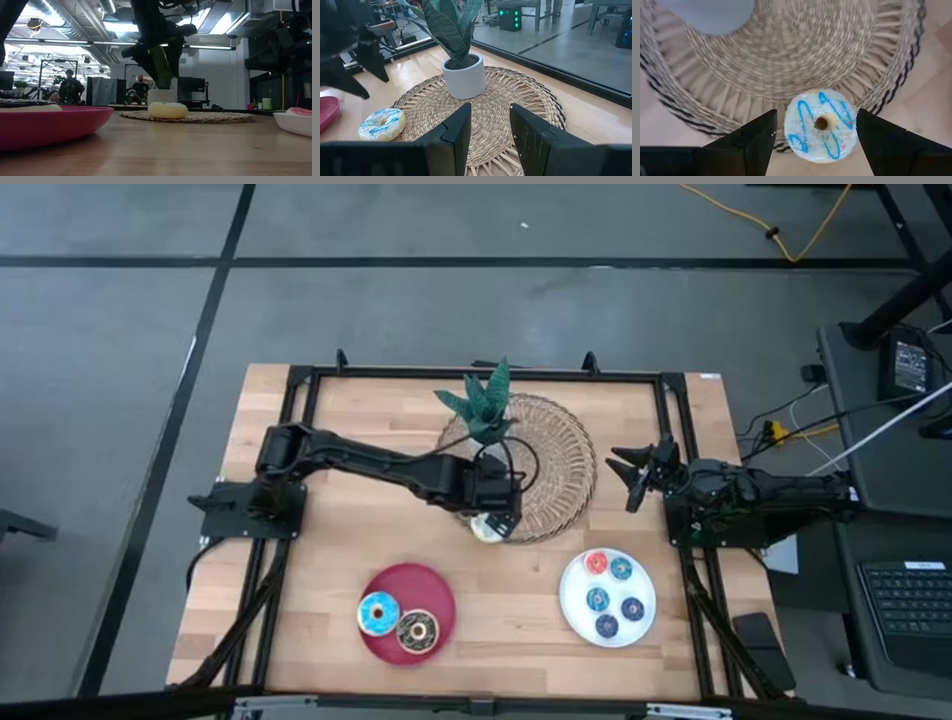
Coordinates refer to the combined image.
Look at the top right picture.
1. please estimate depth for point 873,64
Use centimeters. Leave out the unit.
20.8
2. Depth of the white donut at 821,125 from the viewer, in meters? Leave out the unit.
0.173
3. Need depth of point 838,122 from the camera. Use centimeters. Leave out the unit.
17.2
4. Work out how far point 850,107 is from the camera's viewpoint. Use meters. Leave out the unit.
0.175
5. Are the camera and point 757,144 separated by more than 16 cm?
No
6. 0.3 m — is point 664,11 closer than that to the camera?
Yes
